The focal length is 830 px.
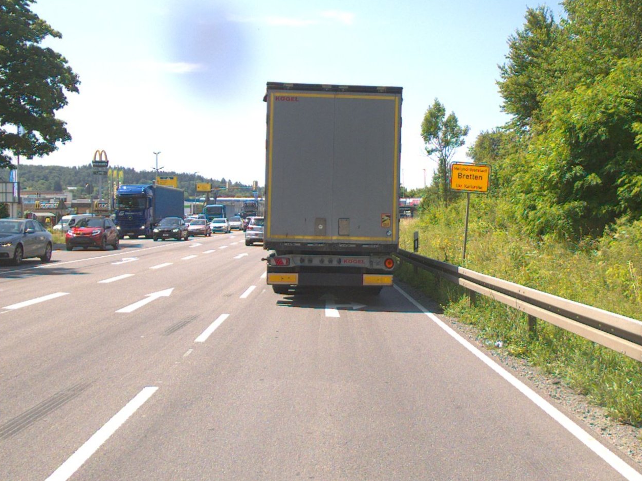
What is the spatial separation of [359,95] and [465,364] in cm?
702

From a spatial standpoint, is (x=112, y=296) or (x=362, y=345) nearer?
(x=362, y=345)

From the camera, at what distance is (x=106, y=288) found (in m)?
18.8

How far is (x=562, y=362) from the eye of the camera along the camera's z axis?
8938 mm

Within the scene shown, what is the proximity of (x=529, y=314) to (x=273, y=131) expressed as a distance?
6479mm

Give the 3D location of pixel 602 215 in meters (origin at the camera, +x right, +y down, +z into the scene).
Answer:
(6.90, -0.58, 19.92)

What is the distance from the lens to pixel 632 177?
19.2 metres

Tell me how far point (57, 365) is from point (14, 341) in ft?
6.16

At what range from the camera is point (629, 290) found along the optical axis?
13734 millimetres

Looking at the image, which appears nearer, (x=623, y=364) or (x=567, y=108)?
(x=623, y=364)

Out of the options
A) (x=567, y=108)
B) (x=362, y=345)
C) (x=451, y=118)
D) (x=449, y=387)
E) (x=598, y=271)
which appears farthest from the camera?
(x=451, y=118)

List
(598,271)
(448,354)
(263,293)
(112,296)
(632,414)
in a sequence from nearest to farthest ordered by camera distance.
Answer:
(632,414)
(448,354)
(598,271)
(112,296)
(263,293)

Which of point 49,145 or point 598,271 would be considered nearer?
point 598,271

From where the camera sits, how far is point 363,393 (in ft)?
25.2

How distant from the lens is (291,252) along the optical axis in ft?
54.5

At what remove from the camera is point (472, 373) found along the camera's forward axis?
339 inches

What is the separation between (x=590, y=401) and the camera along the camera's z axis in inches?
291

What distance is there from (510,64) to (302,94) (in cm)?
3721

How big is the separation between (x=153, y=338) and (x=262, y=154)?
17.1ft

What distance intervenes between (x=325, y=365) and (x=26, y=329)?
188 inches

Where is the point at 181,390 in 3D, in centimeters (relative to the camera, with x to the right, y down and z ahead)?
(-127, 131, 764)

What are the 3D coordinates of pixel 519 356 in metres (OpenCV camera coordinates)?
(2.43, 1.35, 10.03)

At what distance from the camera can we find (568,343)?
901 centimetres
